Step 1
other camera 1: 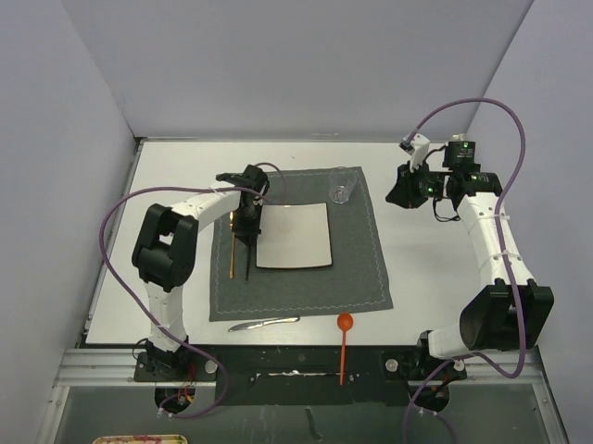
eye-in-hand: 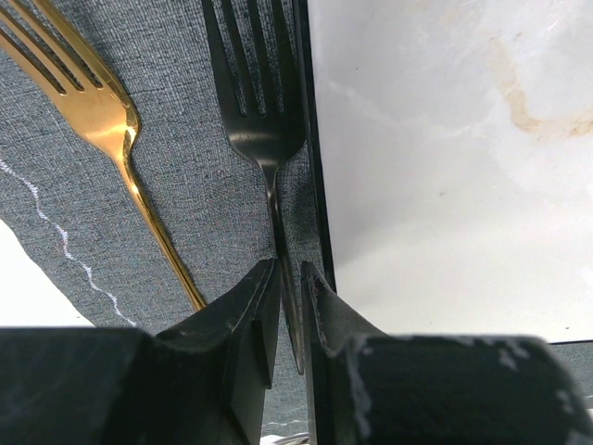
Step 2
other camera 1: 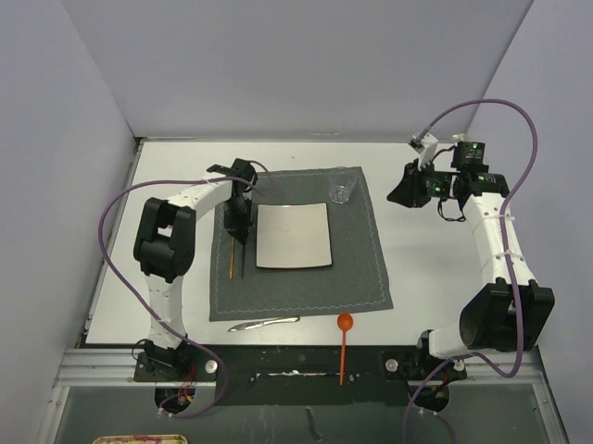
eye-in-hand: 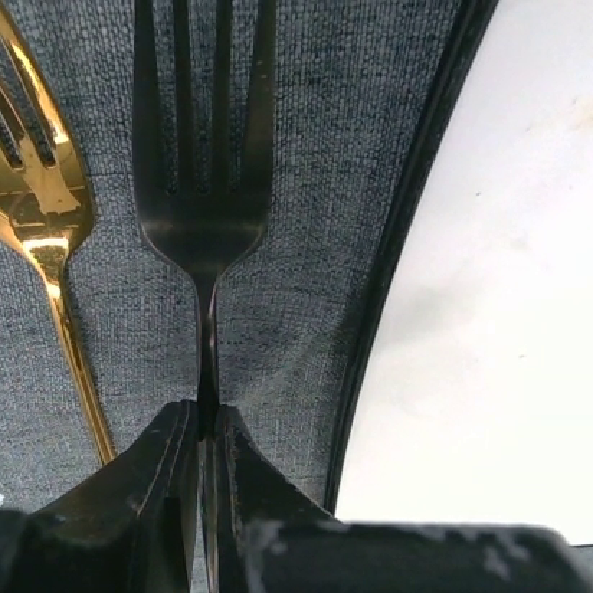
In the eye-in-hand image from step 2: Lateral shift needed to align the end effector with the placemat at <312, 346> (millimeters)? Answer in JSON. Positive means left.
{"left_mm": -27}
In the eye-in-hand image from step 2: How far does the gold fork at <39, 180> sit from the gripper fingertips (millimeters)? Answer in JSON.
{"estimate_mm": 72}
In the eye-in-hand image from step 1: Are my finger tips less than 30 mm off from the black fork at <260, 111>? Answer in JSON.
{"estimate": false}
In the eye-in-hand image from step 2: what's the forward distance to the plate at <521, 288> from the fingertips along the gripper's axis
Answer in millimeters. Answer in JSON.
{"estimate_mm": 9}
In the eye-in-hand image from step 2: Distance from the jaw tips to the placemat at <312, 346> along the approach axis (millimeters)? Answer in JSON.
{"estimate_mm": 11}
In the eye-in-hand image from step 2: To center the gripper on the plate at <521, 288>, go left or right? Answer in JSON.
{"estimate": "right"}
